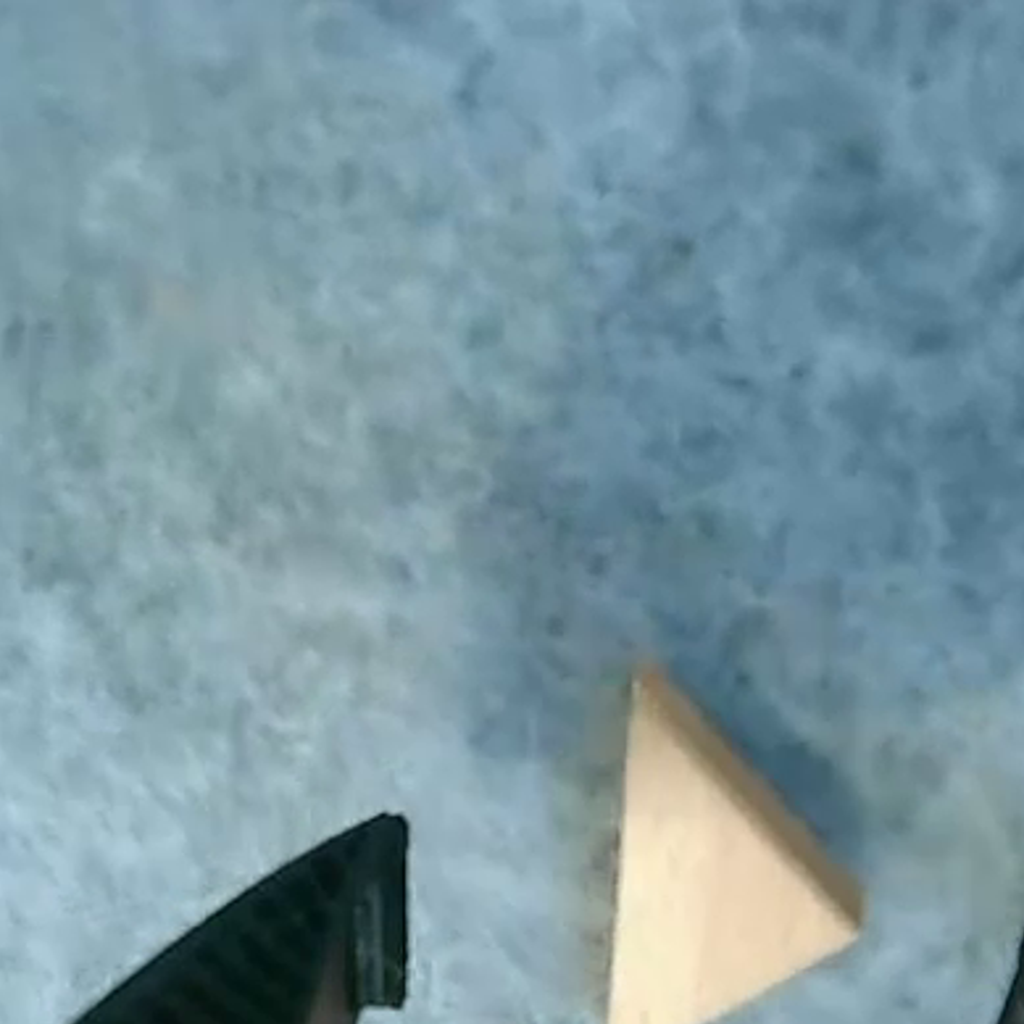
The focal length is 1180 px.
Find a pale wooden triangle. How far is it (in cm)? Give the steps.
Pixel: (701, 922)
Endpoints: (618, 869), (857, 885)
Size in pixels = √((857 - 618)² + (885 - 869)²) = 240 px
True size ≈ 2.6 cm
Distance = focal length × true size / size in pixels = 1180 × 2.6 / 240 = 12.8 cm
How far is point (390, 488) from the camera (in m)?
0.12
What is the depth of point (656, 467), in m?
0.12
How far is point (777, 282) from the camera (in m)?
0.11
